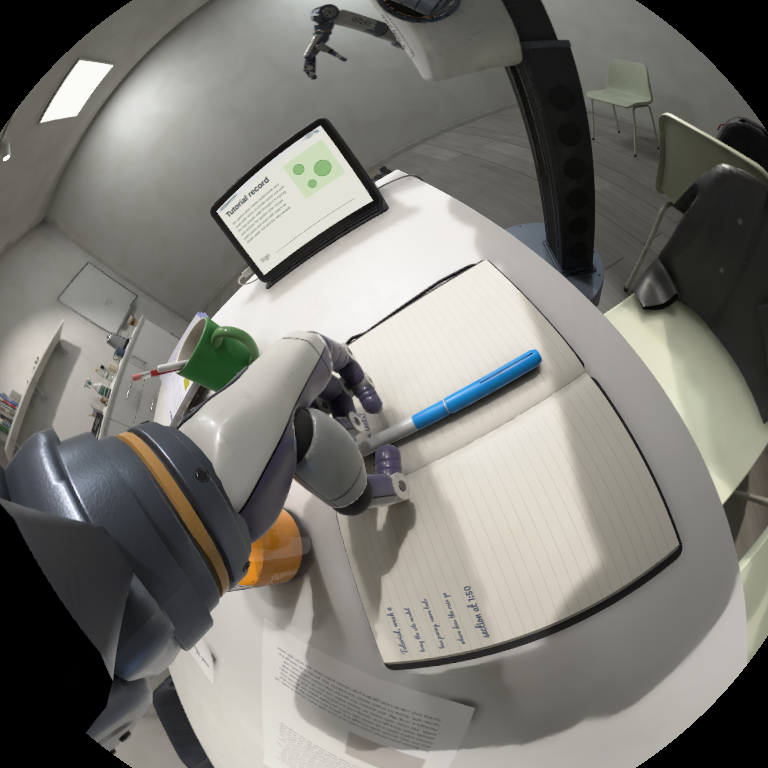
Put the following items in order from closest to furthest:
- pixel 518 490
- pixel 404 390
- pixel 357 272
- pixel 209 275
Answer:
pixel 518 490 < pixel 404 390 < pixel 357 272 < pixel 209 275

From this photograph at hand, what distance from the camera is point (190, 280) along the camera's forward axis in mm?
2720

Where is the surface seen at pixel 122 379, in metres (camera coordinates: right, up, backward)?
(-2.066, 0.036, -1.494)

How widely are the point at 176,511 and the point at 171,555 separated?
12 millimetres

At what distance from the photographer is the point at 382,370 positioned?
22.5cm

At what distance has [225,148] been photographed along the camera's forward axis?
5.653 ft

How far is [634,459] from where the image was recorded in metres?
0.111

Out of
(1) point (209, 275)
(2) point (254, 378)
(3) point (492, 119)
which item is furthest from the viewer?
(1) point (209, 275)

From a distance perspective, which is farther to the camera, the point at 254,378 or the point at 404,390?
the point at 404,390

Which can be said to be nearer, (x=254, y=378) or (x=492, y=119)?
(x=254, y=378)

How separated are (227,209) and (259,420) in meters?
0.462

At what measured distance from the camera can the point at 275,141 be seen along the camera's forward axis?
6.139 ft

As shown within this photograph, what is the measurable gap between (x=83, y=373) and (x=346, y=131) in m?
3.517

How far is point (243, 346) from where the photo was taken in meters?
0.320

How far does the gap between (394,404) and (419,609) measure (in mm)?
149

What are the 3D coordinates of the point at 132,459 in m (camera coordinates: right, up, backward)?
(-0.058, -0.017, -0.043)

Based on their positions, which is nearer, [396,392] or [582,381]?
[582,381]

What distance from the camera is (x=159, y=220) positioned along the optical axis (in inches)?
77.68

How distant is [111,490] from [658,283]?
28.60 inches

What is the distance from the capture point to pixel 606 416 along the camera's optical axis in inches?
5.12

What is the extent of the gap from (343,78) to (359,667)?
3501 millimetres

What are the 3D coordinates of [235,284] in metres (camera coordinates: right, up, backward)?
(-1.778, 1.191, -2.841)

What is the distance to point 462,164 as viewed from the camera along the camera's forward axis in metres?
1.675
